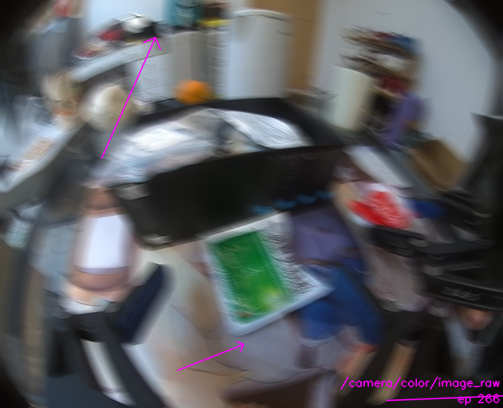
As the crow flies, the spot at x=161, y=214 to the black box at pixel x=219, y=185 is 44 mm.
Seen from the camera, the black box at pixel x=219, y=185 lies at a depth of 121 mm.
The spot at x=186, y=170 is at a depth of 104 mm.
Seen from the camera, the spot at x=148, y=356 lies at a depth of 87 mm.
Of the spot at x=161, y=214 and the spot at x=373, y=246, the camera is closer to the spot at x=161, y=214.
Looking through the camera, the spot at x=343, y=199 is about 197 mm away.
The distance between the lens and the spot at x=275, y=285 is 122 mm.
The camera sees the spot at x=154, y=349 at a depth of 92 mm.
